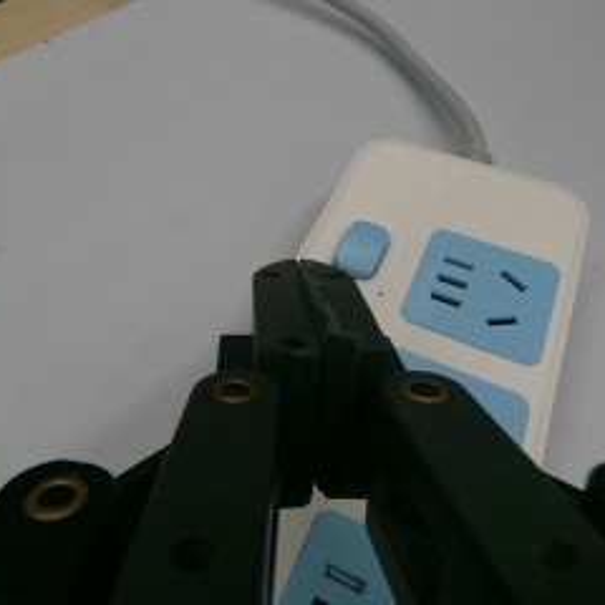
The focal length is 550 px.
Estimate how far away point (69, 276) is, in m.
0.186
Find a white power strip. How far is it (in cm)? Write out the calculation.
Position in the image: (455, 233)
Edges: (345, 175), (566, 335)
Size in the image = sqrt((566 - 345)**2 + (335 - 175)**2) = 273 px
Actual size ~ 7.6 cm
Depth = focal length * actual size / size in the image = 550 * 7.6 / 273 = 15.3 cm
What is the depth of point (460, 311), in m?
0.139
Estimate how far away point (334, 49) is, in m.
0.254
